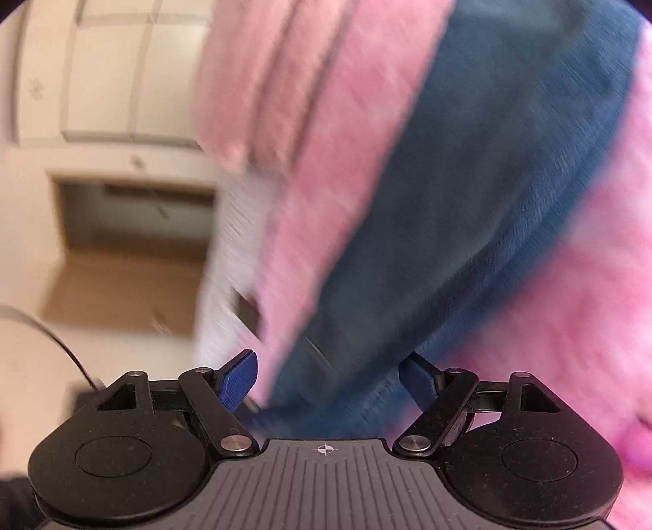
range to the spot at pixel column 274, row 105 = 0.460m
the spot at pixel column 214, row 28 z distance from camera = 0.395m
foreground pick, the spot at pixel column 315, row 274 vs the spot at pixel column 534, row 214 = The spot at pixel column 534, row 214
straight-line distance the spot at pixel column 315, row 274 to the spot at pixel column 214, row 28 = 0.503m
the spot at pixel column 496, row 200/the spot at pixel column 247, row 204 farther from lens = The spot at pixel column 247, row 204
